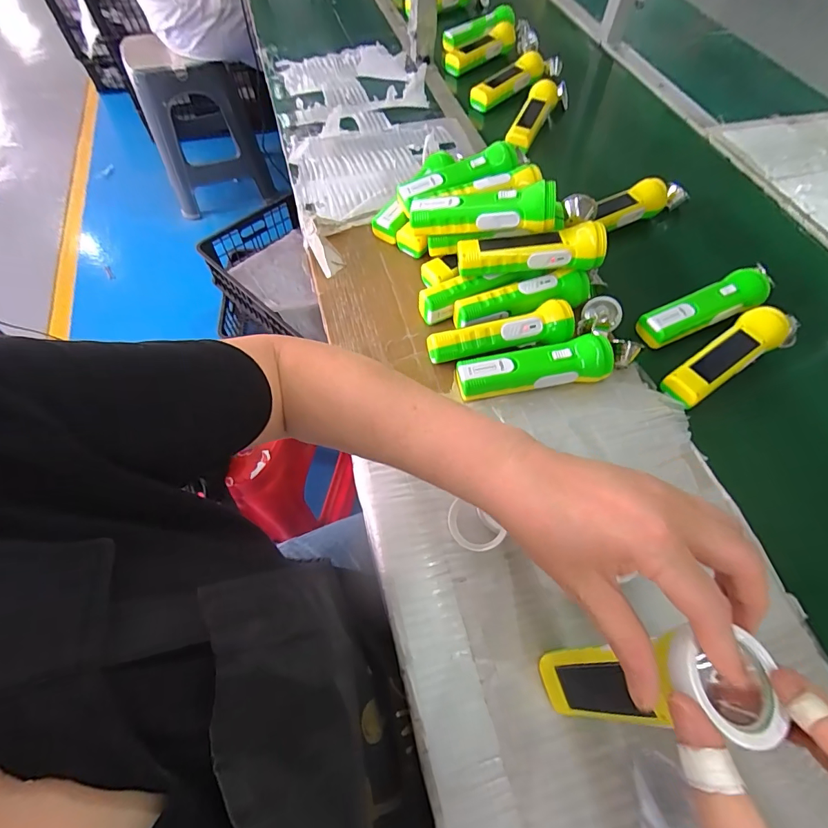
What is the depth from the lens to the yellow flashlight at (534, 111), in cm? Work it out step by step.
Opposite edges: (554, 81), (511, 145)
Real size across the view ~ 12.6 cm
Size in pixels = sqrt((554 - 511)**2 + (145 - 81)**2) = 77 px
Focal length ~ 430 px
Distance = focal length * real size / size in pixels = 430 * 12.6 / 77 = 70.4 cm
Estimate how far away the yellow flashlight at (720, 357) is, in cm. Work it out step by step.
Opposite edges: (665, 393), (790, 315)
Real size across the view ~ 16.3 cm
Size in pixels = sqrt((790 - 665)**2 + (393 - 315)**2) = 147 px
Distance = focal length * real size / size in pixels = 430 * 16.3 / 147 = 47.7 cm
